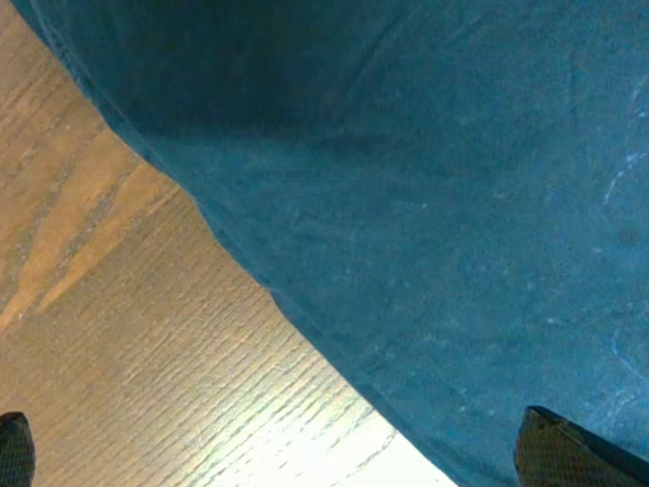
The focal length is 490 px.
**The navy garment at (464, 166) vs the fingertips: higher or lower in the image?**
Higher

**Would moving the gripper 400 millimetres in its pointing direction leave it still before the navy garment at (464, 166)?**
No

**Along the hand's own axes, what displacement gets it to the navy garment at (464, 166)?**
Right 0.087 metres, up 0.022 metres and forward 0.150 metres

